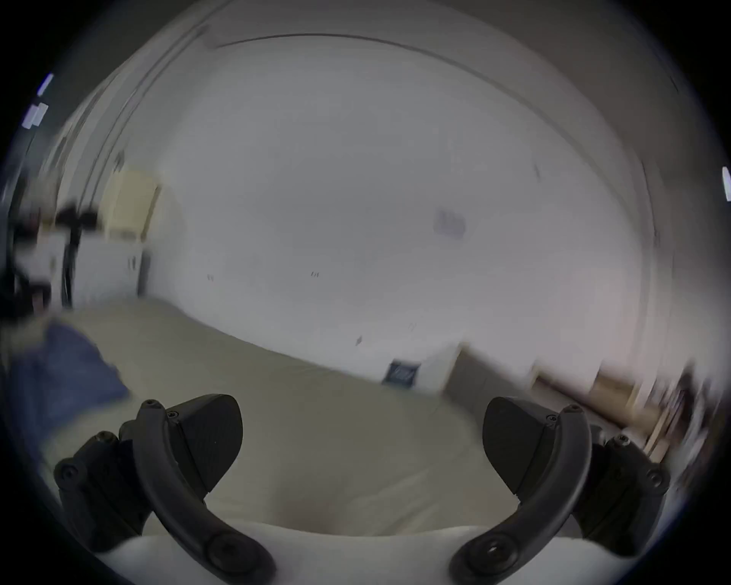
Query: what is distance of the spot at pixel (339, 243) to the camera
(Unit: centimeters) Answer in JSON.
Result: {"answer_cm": 115.4}
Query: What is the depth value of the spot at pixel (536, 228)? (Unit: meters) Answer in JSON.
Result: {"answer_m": 1.273}
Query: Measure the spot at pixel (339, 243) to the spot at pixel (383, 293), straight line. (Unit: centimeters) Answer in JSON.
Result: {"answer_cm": 36.6}
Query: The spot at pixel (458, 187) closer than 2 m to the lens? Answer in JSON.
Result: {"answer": true}
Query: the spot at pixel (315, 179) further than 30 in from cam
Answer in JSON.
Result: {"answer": true}
